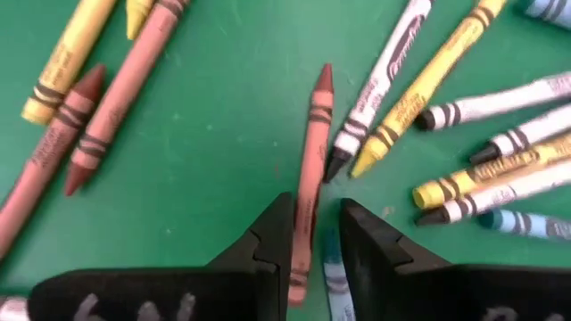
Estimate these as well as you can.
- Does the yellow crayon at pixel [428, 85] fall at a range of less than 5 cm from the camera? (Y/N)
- N.
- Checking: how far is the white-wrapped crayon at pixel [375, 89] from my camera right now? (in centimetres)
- 10.9 cm.
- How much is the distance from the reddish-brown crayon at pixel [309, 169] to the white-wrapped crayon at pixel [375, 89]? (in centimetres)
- 4.0 cm.
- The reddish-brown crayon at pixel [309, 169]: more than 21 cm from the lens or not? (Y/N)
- N.
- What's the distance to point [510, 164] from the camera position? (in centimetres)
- 10.7 cm.
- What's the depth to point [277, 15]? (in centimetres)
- 11.3 cm.
